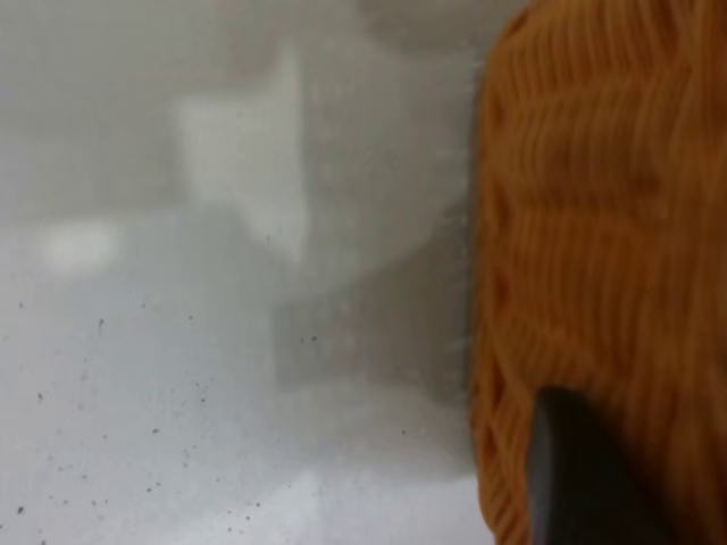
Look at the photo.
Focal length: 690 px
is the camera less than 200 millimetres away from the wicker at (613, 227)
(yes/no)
yes
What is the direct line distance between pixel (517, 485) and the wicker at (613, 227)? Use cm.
~6.4 centimetres
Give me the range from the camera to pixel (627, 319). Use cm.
~10.8 centimetres
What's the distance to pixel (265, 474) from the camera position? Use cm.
~17.2 centimetres
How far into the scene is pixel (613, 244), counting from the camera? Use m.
~0.111 metres
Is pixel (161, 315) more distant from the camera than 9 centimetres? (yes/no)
yes
